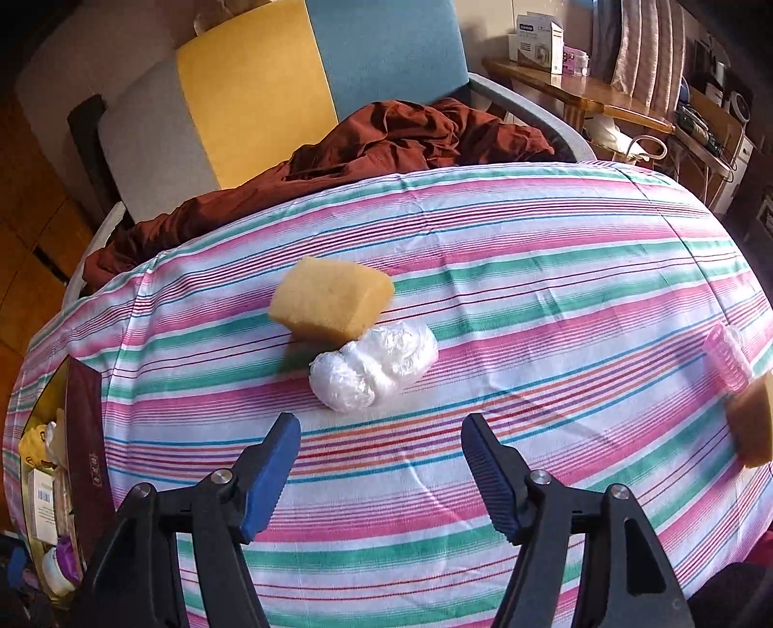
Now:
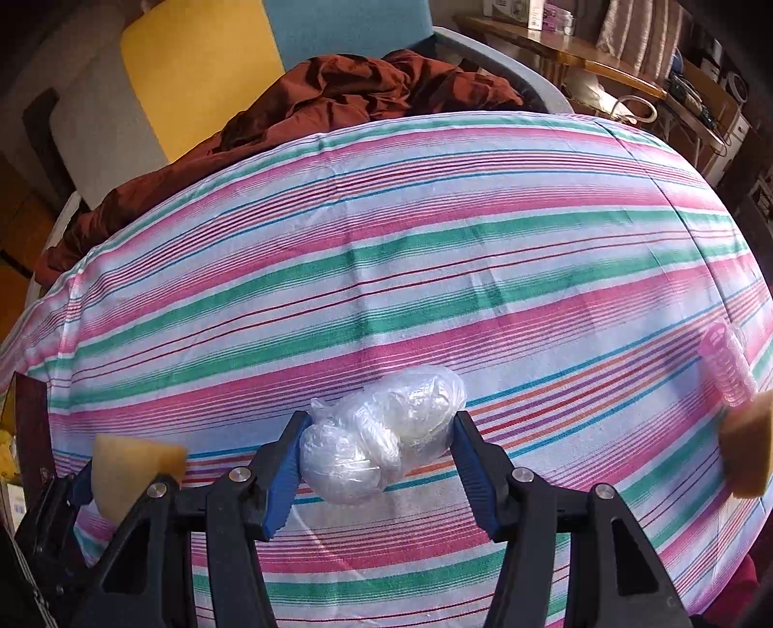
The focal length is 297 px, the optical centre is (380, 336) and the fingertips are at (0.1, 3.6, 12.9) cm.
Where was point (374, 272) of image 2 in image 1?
[467, 288]
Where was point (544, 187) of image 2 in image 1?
[581, 228]
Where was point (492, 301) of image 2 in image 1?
[552, 310]
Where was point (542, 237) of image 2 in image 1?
[583, 266]
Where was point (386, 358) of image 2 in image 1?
[484, 349]
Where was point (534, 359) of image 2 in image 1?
[584, 351]
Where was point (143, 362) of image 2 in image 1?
[245, 353]
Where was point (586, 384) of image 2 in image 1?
[621, 369]
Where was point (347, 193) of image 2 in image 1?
[435, 227]
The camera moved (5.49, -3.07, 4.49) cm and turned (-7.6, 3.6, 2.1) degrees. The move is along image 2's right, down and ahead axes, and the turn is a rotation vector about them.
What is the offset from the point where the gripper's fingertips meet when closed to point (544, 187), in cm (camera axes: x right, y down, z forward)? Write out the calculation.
In image 1: (581, 228)
Lens distortion: too large to triangulate
Estimated depth ≈ 18.3 cm
Right of the camera ≈ 12.7 cm
Down from the camera ≈ -11.6 cm
From the fingertips = (right, down, depth) - fingertips = (12.7, -11.6, 18.3) - (0.1, 3.6, 12.9) = (12.6, -15.2, 5.4) cm
Between the fingers? no
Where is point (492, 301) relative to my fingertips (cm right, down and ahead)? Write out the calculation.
In image 1: (552, 310)
Lens distortion: too large to triangulate
Estimated depth ≈ 15.5 cm
Right of the camera ≈ 6.2 cm
Down from the camera ≈ -2.0 cm
From the fingertips = (right, down, depth) - fingertips = (6.2, -2.0, 15.5) - (0.1, 3.6, 12.9) = (6.1, -5.6, 2.6) cm
Between the fingers? no
